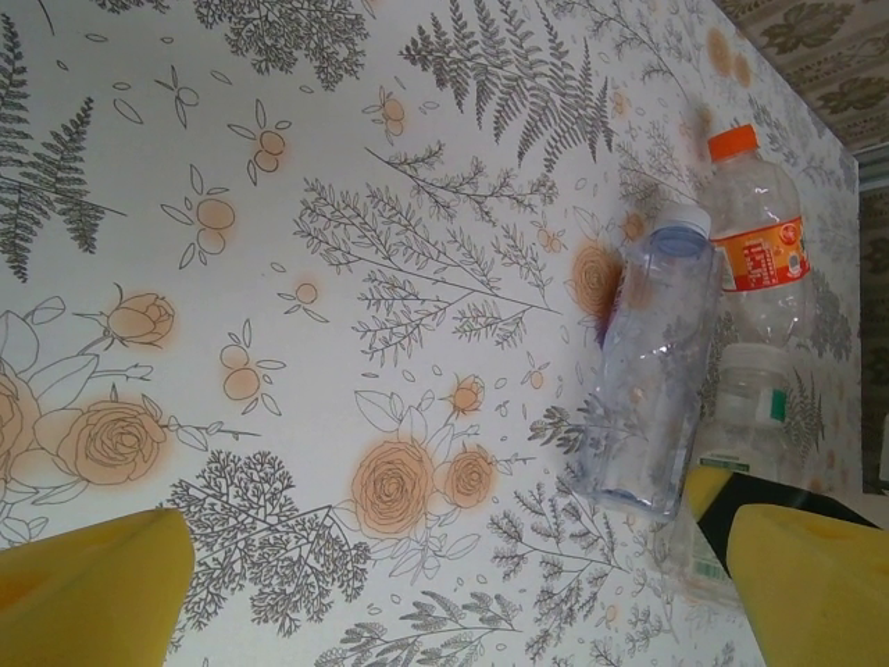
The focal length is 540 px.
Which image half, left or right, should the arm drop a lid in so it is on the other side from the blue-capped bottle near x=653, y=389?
Left
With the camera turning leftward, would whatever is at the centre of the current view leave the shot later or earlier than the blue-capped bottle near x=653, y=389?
Later
